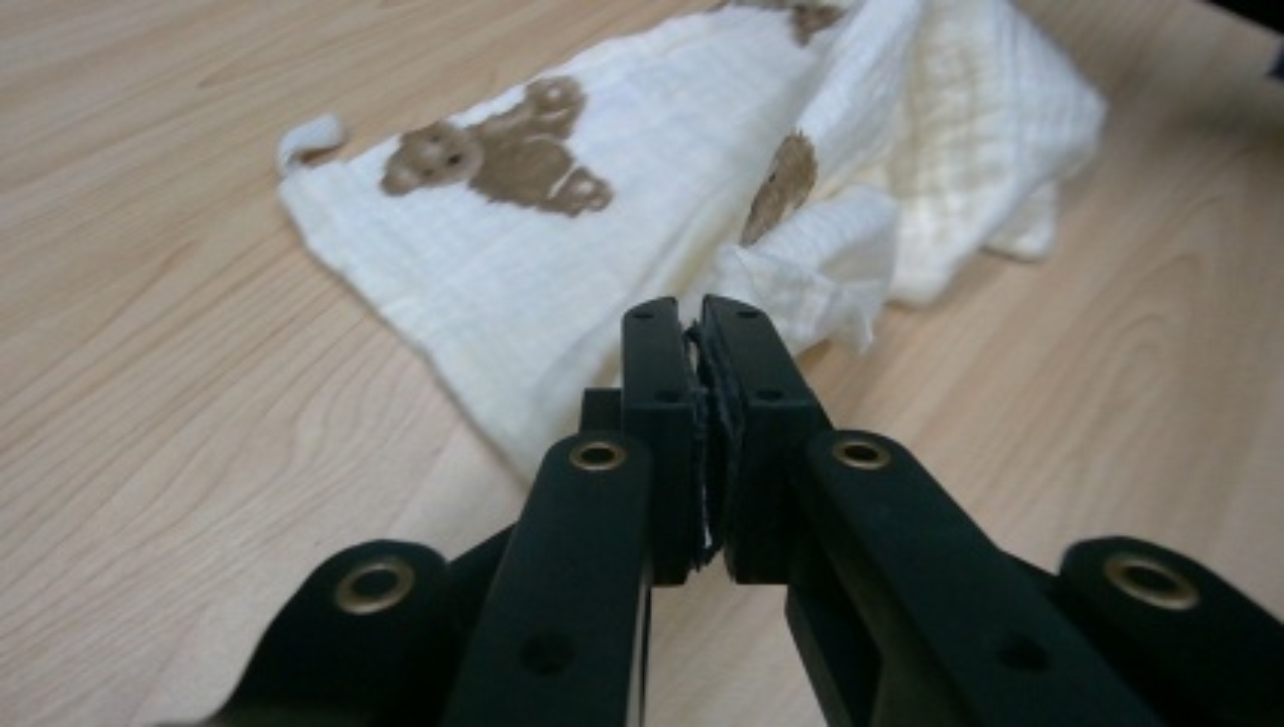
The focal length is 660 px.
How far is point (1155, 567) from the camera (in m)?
0.060
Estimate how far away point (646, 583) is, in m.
0.064
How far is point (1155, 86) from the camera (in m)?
0.285
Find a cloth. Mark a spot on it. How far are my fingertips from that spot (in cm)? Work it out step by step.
Where the fingertips would meet: at (700, 375), depth ≈ 11.2 cm
Cloth: at (613, 213), depth ≈ 21.7 cm
Ahead = object depth − fingertip depth = 21.7 − 11.2 = 10.5 cm
Right of the fingertips ≈ -1.9 cm
Down from the fingertips ≈ -5.1 cm
Straight-line distance = √(ahead² + right² + down²) = √(10.5² + (-1.9)² + (-5.1)²) = 11.8 cm
